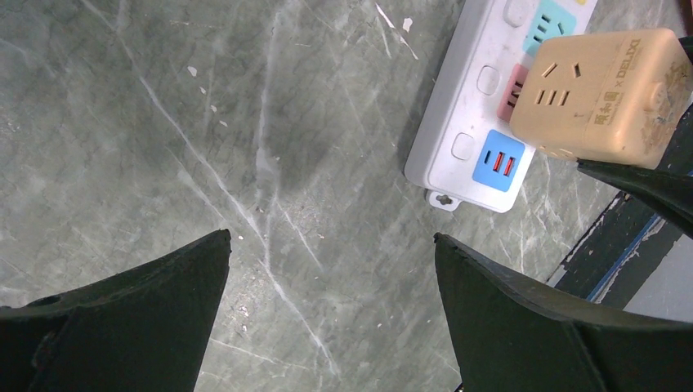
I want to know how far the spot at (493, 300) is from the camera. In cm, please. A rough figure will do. approximately 9 cm
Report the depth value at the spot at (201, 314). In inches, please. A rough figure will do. approximately 5 in
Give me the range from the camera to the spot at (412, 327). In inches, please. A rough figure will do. approximately 11 in
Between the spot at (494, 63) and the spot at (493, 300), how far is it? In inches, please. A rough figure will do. approximately 7 in
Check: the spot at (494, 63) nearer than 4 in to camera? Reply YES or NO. NO
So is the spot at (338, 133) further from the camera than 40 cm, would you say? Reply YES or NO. NO
